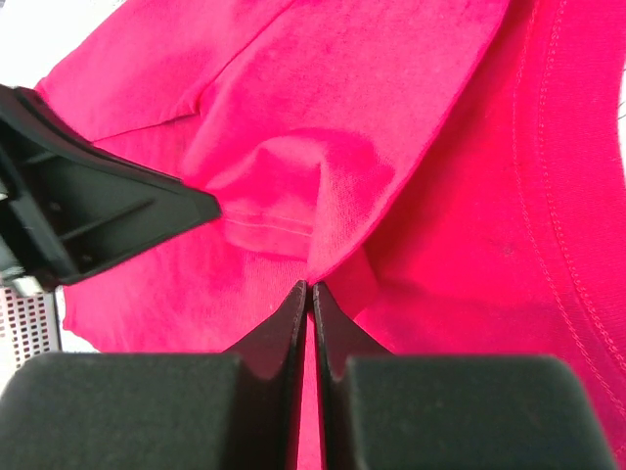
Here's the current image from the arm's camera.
In camera coordinates, point column 51, row 328 has a depth of 61.2 centimeters.
In camera coordinates, point column 40, row 181 has a depth of 18.3 centimeters.
In camera coordinates, point column 232, row 72 has a depth of 22.0 centimeters.
In camera coordinates, point column 377, row 44 has a depth of 16.0 centimeters.
In camera coordinates, point column 226, row 64 has a depth of 23.0 centimeters.
In camera coordinates, point column 461, row 336 has a depth of 15.0 centimeters.
The distance between the lens and point column 73, row 31 is 43.6 centimeters.
In the real scene, point column 232, row 72 and point column 377, row 44 are separated by 9.5 centimeters, point to point.
